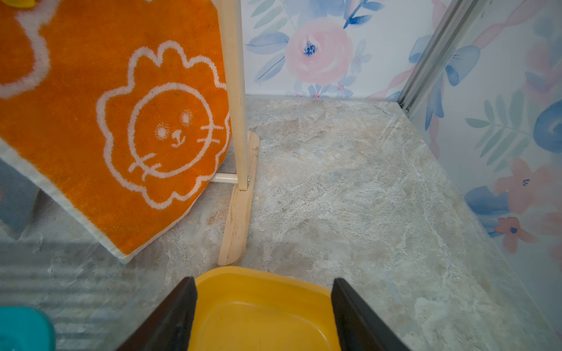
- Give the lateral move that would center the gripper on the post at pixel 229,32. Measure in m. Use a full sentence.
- For the fingers to line up with the post at pixel 229,32, the hand should shift 0.031 m left.
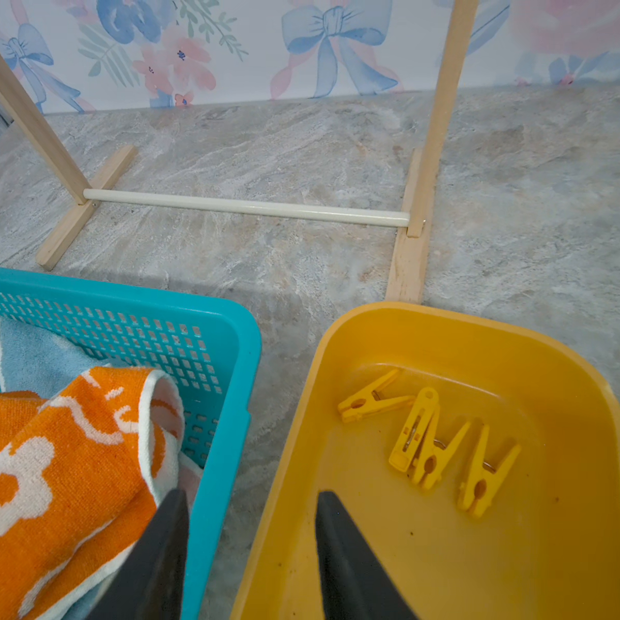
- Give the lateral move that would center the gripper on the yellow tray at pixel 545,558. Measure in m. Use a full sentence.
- For the fingers to line up with the yellow tray at pixel 545,558, the hand should shift 0.167 m right.
